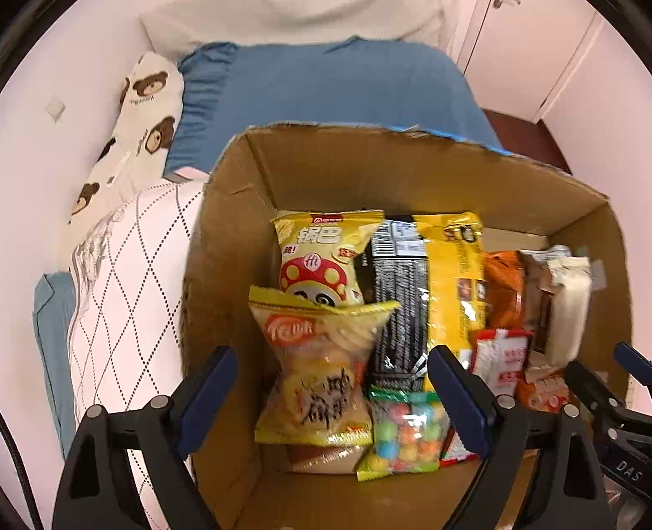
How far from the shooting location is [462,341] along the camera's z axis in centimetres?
16.4

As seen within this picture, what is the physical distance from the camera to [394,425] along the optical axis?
0.511ft

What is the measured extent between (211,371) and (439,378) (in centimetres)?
9.1

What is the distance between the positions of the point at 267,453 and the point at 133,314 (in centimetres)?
19.1

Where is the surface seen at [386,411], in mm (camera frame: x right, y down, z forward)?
(42, 103, 159)

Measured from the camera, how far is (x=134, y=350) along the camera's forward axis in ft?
0.674

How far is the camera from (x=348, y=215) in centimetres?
17.5

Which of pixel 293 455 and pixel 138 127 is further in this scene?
pixel 138 127

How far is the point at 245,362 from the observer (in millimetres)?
160

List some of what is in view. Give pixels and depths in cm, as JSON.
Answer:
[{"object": "yellow chip bag", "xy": [316, 368], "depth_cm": 13.6}]

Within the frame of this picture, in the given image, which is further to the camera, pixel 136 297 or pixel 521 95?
pixel 521 95

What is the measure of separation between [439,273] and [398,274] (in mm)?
32

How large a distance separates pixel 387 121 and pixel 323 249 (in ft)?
2.389

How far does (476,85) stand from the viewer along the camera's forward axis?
1.175 metres

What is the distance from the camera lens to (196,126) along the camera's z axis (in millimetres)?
754

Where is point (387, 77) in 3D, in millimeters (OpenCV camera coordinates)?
(228, -720, 786)

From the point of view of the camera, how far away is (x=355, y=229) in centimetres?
16.8
